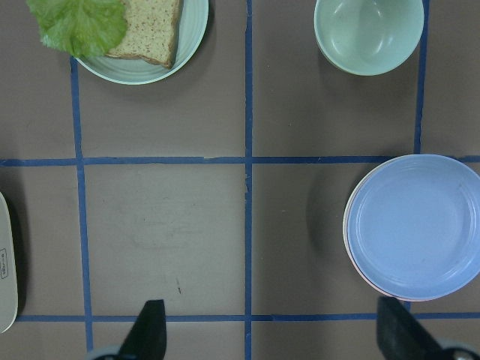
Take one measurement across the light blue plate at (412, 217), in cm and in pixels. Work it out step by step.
Physical size ≈ 20.2 cm
Opposite edges: (411, 155), (411, 300)
Size in pixels = 300 - 155 = 145 px
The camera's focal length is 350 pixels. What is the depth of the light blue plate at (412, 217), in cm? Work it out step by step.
Distance = focal length × physical size / size in pixels = 350 × 20.2 / 145 = 48.8 cm
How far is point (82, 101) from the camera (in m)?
0.487
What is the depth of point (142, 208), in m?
0.504
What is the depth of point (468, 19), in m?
0.480
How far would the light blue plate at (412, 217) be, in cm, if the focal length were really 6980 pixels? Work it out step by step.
Distance = focal length × physical size / size in pixels = 6980 × 20.2 / 145 = 972.4 cm
